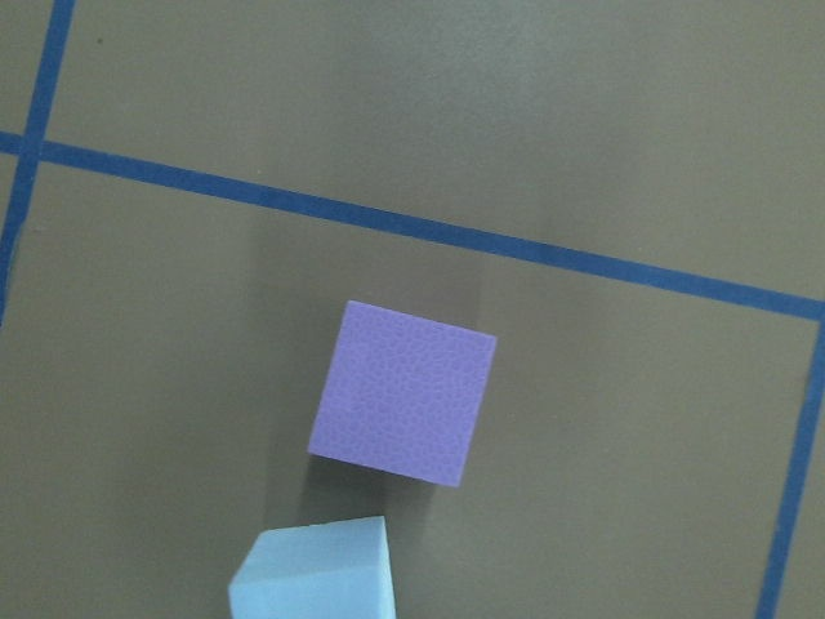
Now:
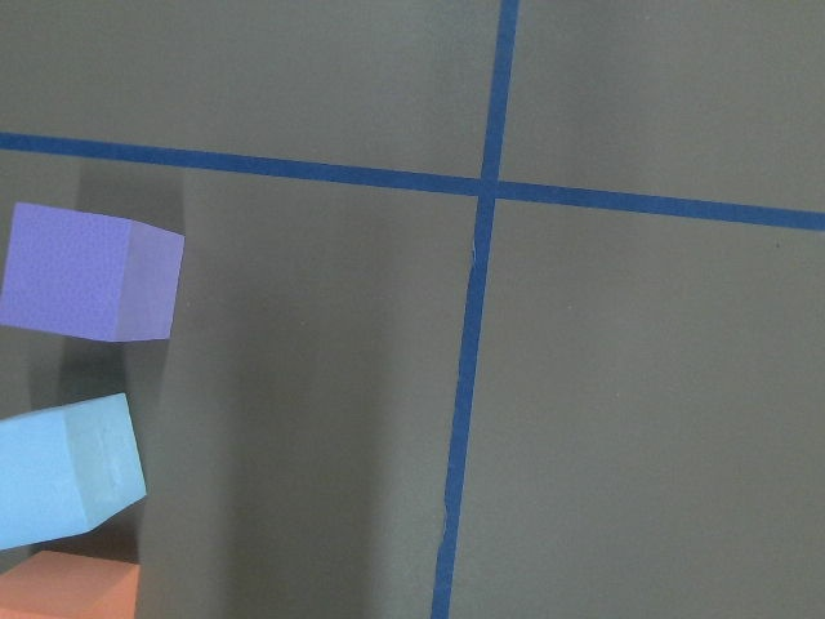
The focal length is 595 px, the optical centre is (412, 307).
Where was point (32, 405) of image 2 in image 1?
[264, 520]
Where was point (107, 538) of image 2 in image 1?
out of view
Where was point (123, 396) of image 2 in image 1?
[382, 521]
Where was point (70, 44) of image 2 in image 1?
[355, 85]
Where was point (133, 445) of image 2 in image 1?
[392, 581]
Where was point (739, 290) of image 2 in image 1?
out of view
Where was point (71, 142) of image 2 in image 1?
[346, 204]
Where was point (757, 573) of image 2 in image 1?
out of view
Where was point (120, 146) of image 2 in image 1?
[407, 217]
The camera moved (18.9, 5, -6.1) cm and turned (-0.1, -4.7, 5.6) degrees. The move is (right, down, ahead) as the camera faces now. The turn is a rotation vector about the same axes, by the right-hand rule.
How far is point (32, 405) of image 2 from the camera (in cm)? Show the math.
In image 1: (264, 520)
Lens distortion: small
Corrected for the turn = (264, 520) rotated by (0.1, 4.7, -5.6) degrees = (336, 526)
Disparity in x = 336 - 32 = 304 px
Pixels from centre = 336 - 412 = -76 px
Depth = (focal length * move right - pixels from centre * move ahead) / disparity = (595 * 18.9 - (-76) * (-6.1)) / 304 = (11245.5 - 463.6) / 304 = 10781.9 / 304 = 35.5 cm
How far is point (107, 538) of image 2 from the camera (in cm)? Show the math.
In image 1: out of view, so can't triangulate
Depth ≈ 35.2 cm
